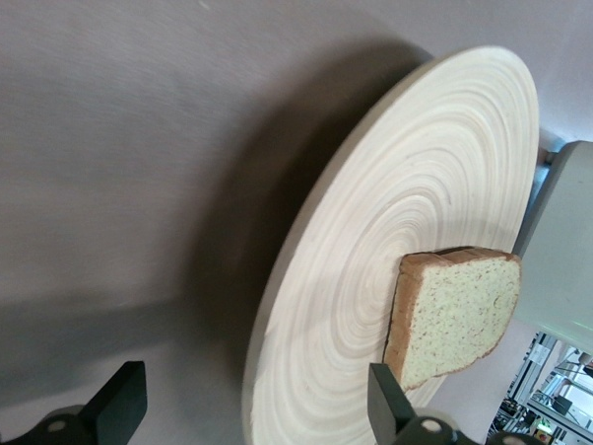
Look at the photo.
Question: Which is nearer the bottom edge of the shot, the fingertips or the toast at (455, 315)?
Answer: the fingertips

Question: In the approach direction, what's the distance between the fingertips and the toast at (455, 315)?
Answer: about 116 mm

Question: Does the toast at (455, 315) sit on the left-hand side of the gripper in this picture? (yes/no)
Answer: no

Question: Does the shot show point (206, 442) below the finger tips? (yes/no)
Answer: yes

